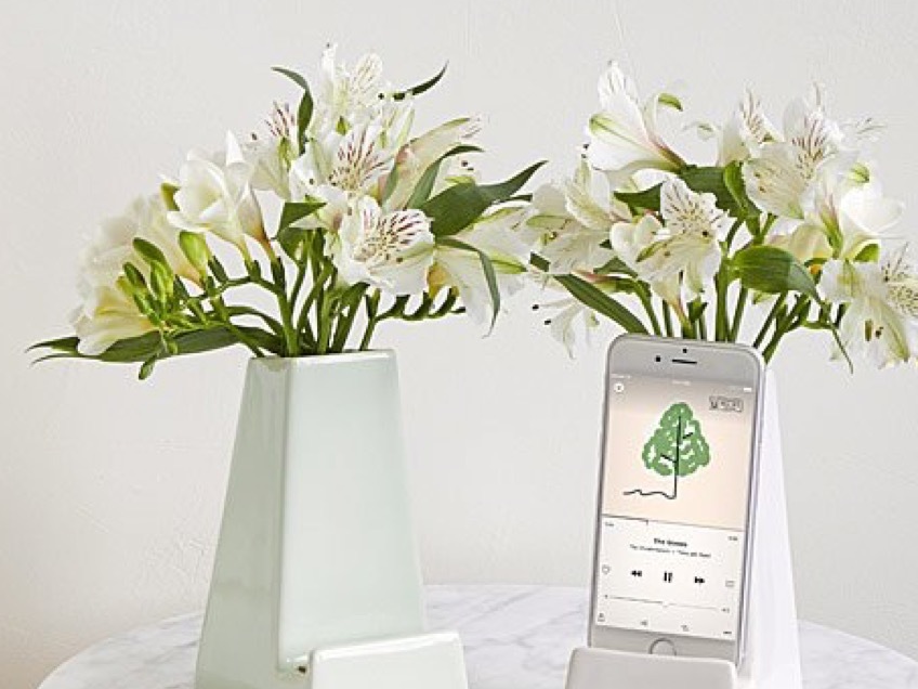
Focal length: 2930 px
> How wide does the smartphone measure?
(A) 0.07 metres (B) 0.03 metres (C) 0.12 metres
(A) 0.07 metres
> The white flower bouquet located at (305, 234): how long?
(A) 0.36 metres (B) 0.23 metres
(B) 0.23 metres
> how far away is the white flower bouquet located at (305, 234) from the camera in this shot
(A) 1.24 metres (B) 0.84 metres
(A) 1.24 metres
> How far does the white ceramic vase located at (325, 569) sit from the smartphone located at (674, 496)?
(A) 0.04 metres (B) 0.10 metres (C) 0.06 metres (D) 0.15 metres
(D) 0.15 metres
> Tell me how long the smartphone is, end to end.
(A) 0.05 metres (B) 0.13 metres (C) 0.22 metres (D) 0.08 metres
(B) 0.13 metres
